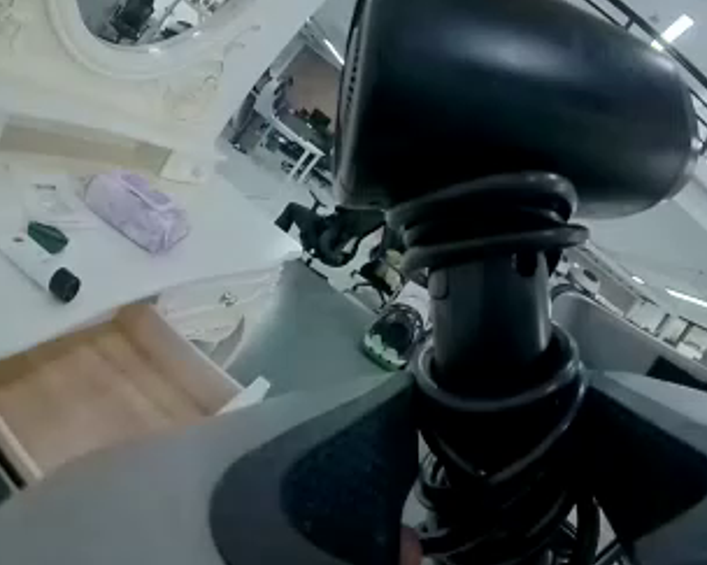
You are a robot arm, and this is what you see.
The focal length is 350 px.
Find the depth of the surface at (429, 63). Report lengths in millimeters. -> Close to 73 mm.
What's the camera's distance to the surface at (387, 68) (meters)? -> Looks like 0.075 m.
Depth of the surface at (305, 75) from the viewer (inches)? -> It's 225.1 in away.
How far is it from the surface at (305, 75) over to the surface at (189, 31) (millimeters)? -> Roughly 5851 mm in a straight line.
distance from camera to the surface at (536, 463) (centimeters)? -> About 9.2 cm from the camera.
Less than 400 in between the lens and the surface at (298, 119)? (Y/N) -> Y
